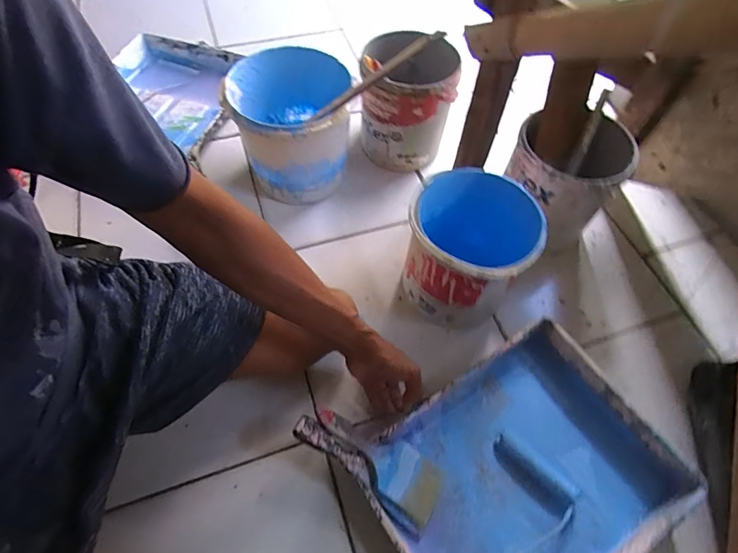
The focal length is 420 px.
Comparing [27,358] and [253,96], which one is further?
[253,96]

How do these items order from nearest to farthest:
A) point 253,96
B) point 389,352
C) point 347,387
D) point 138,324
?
point 138,324
point 389,352
point 347,387
point 253,96

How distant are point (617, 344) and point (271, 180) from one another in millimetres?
637

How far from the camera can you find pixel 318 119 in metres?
0.624

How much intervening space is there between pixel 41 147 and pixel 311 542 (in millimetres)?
526

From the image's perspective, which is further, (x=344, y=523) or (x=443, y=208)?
(x=443, y=208)

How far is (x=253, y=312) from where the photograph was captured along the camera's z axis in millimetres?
510

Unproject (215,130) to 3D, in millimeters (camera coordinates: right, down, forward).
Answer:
(-301, -287, 825)

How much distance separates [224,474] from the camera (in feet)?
1.861

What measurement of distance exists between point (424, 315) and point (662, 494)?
388mm

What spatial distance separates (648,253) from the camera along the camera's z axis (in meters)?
0.762

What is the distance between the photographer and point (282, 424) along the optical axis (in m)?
0.612

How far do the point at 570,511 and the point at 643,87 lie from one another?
68.4 cm

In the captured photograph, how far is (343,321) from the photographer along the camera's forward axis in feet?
1.545

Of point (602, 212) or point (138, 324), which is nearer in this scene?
point (138, 324)

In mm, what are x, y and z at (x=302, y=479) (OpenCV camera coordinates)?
(-90, 274, 567)

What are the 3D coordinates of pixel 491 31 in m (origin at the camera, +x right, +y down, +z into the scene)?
(0.154, -0.308, 0.529)

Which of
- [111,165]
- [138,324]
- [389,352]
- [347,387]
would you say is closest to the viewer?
[111,165]

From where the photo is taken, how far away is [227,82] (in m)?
0.661

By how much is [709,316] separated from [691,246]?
0.130 meters

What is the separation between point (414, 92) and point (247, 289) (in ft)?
1.507

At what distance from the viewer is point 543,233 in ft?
1.837

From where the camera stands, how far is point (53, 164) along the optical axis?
0.253 metres
